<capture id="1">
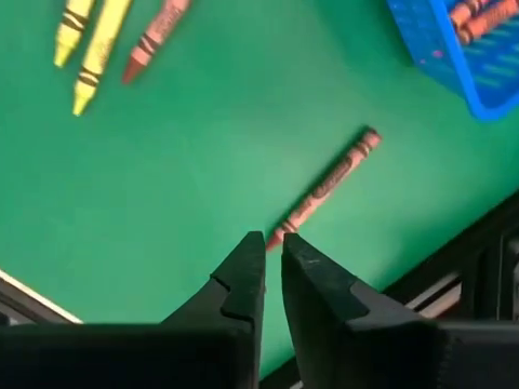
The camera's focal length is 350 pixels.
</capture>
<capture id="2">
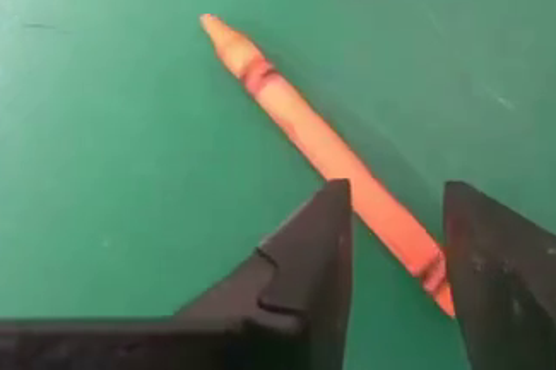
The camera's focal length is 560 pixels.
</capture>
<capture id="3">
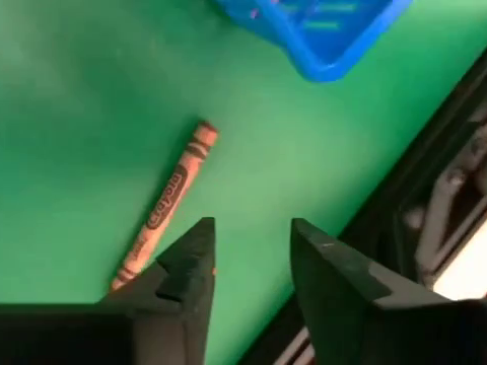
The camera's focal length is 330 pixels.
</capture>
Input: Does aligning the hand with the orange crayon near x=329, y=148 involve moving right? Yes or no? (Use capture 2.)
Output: no
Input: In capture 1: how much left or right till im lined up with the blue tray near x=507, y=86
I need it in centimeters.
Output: right: 9.3 centimetres
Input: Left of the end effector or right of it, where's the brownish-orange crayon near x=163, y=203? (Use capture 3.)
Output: left
